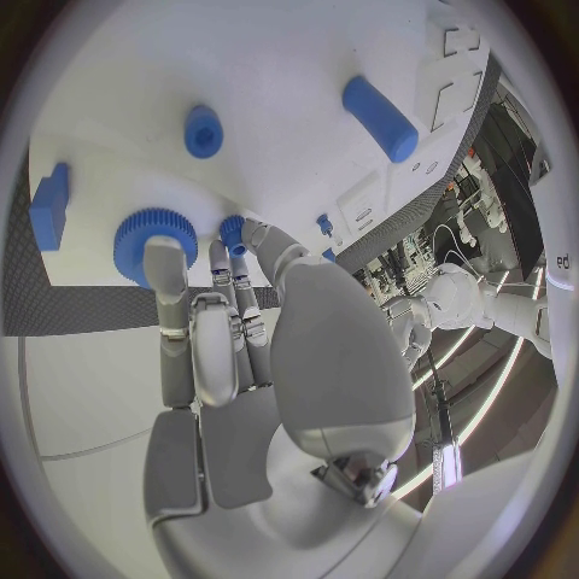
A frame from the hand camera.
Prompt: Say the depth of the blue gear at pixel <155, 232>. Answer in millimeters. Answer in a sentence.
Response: The blue gear at pixel <155, 232> is at a depth of 78 millimeters.

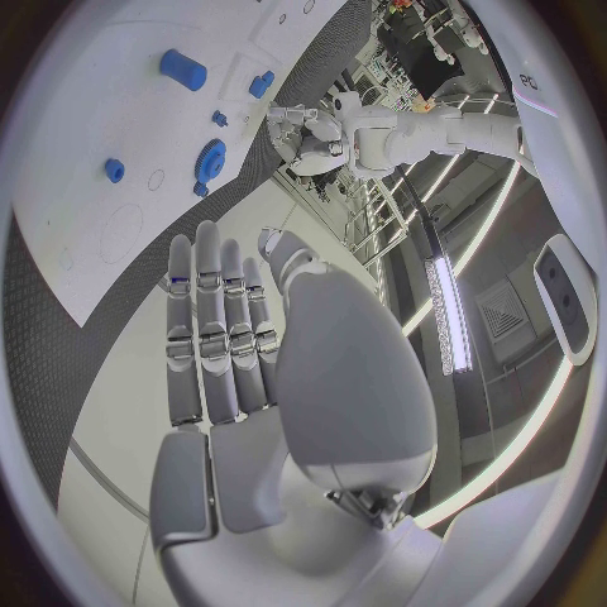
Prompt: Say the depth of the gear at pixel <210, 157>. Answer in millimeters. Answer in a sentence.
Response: The gear at pixel <210, 157> is at a depth of 202 millimeters.

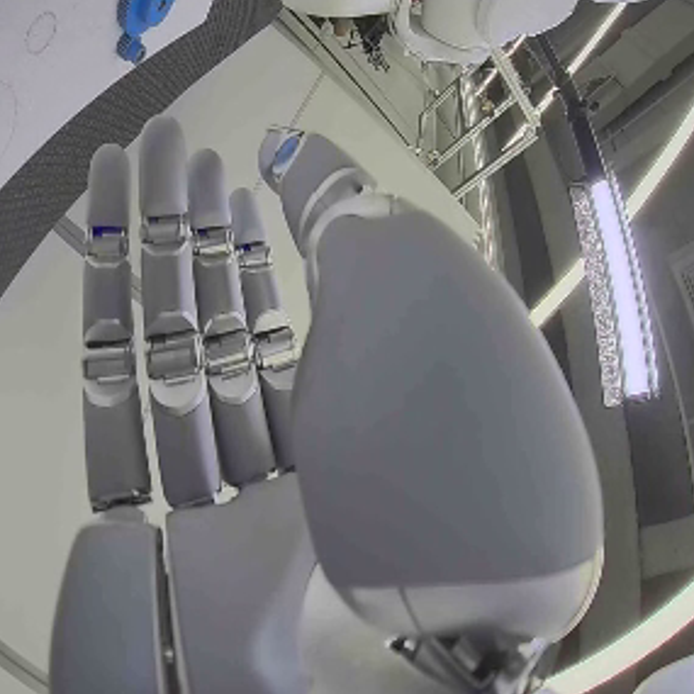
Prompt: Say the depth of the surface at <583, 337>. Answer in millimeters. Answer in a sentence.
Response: The surface at <583, 337> is at a depth of 2239 millimeters.

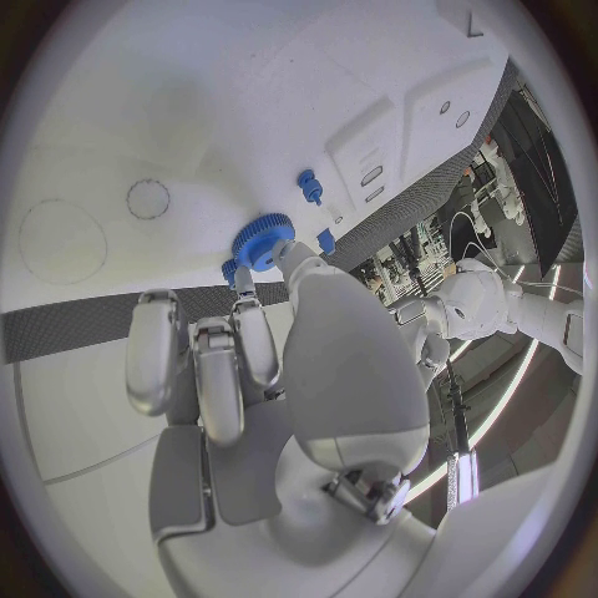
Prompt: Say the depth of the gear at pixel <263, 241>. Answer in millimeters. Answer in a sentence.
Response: The gear at pixel <263, 241> is at a depth of 142 millimeters.

